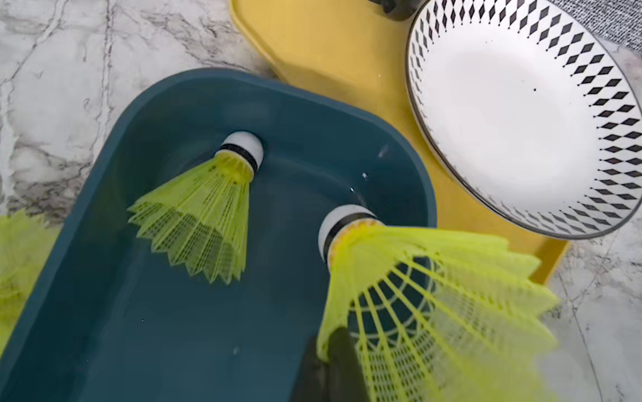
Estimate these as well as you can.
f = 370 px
In camera coordinates, pixel [329, 181] has a depth of 10 inches.
In camera coordinates, pixel [530, 111] has a depth of 12 inches.
The range from the camera to pixel [333, 23] is 12 inches.
In this photo, of pixel [257, 392] and pixel [595, 222], the more distant one is pixel [595, 222].
From the lens, pixel [414, 206] is about 8 inches away.
The camera depth at pixel [191, 205] is 7 inches.
distance from pixel [333, 23] to pixel [191, 205] is roughly 8 inches
